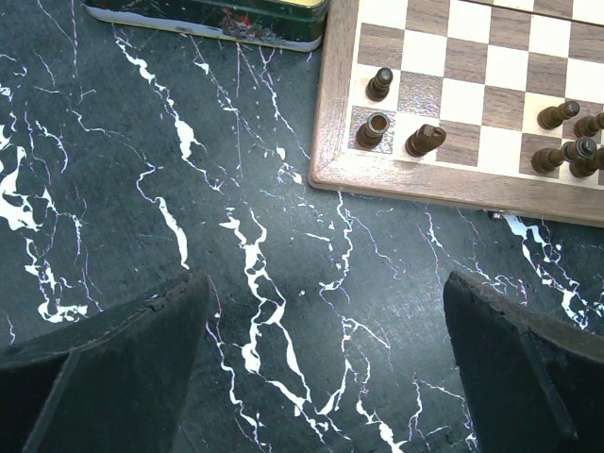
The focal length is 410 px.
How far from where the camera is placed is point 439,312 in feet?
0.960

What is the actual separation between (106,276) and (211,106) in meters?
0.140

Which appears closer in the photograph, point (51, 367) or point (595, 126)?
point (51, 367)

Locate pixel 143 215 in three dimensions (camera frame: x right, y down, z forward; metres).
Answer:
(-0.109, -0.007, 0.292)

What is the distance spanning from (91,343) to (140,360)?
0.019m

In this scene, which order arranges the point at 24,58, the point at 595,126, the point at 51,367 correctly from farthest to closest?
the point at 24,58, the point at 595,126, the point at 51,367

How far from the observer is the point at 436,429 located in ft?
0.943

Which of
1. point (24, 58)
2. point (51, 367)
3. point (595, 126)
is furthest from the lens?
point (24, 58)

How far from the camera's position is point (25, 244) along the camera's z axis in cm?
28.8

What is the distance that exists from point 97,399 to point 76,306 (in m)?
0.235

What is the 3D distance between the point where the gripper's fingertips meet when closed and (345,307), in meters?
0.149

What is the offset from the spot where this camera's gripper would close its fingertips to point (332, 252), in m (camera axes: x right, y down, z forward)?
(0.014, -0.001, 0.144)

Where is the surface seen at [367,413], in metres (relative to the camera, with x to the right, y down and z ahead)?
(0.047, 0.134, 0.287)

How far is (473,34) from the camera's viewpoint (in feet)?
0.920

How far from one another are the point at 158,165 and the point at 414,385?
0.241m

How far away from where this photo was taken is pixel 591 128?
266mm

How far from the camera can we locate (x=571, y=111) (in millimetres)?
253

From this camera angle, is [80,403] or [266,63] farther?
[266,63]

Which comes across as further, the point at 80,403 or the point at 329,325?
the point at 329,325

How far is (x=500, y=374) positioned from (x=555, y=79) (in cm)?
26.9

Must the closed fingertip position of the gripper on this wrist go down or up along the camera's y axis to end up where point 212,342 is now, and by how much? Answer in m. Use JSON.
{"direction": "down", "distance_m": 0.061}

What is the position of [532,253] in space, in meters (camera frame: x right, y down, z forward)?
(0.176, 0.020, 0.298)

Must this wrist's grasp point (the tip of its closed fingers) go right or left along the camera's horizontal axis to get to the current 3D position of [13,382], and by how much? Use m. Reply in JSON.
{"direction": "left", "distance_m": 0.050}

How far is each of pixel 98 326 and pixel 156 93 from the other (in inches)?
9.50

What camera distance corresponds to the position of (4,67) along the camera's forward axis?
0.970ft

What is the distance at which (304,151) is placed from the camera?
0.298 metres

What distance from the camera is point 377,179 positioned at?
0.896 feet
